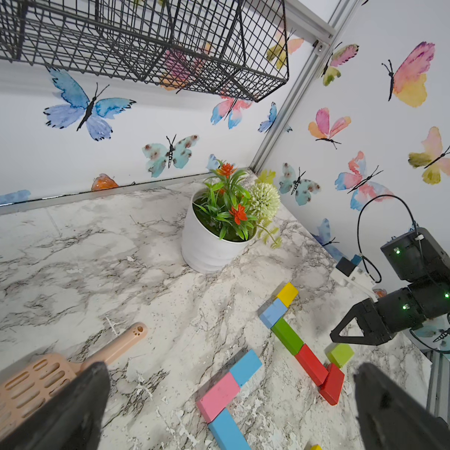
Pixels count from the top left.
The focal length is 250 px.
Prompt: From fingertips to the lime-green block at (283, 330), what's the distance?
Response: 0.409 metres

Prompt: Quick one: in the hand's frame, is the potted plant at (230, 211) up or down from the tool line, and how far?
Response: down 0.067 metres

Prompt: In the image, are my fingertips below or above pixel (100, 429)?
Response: above

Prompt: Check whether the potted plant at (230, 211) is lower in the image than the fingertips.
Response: no

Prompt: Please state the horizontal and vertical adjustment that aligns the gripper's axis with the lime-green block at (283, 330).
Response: right 0.099 metres, down 0.282 metres

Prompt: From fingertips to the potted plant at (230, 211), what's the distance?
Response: 0.308 metres

